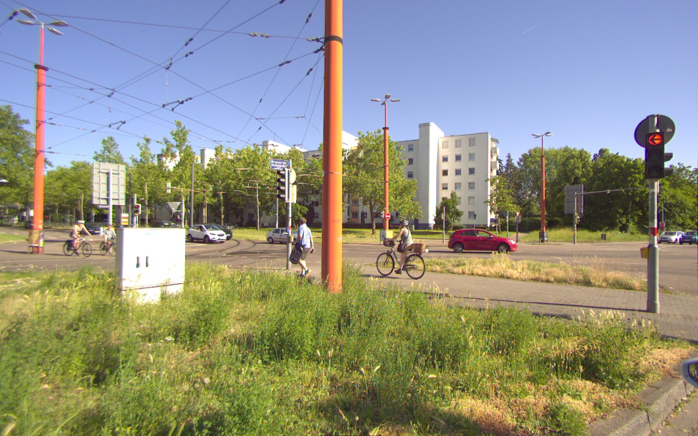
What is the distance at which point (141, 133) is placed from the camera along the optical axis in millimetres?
50594

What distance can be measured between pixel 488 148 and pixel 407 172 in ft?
55.0

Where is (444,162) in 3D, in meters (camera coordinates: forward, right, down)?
(73.09, 18.95, -11.49)

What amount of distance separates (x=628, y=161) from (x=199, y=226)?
62.0 meters

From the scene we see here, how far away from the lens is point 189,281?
8.93 m

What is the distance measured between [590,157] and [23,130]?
10566 cm

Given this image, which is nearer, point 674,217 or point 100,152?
point 100,152

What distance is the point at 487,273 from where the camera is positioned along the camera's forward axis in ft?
36.8

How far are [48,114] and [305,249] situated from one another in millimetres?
17969

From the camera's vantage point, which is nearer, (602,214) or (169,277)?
(169,277)

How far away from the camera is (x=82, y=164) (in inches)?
2476

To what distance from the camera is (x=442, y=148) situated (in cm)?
7331

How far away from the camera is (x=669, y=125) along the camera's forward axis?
6.44 metres

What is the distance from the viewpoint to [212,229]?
32.3 metres

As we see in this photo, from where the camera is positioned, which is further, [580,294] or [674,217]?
[674,217]

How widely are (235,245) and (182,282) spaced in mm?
18098

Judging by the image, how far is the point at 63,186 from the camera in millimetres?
61717

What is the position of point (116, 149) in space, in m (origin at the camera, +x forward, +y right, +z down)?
(56.17, -36.86, -10.69)

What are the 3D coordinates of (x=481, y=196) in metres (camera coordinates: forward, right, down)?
(69.64, 25.36, -4.51)

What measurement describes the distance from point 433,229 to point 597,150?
147ft

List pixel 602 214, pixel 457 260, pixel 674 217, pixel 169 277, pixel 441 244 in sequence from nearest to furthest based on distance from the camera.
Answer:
1. pixel 169 277
2. pixel 457 260
3. pixel 441 244
4. pixel 602 214
5. pixel 674 217

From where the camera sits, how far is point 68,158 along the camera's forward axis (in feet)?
207

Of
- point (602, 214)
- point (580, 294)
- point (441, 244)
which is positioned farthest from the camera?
point (602, 214)
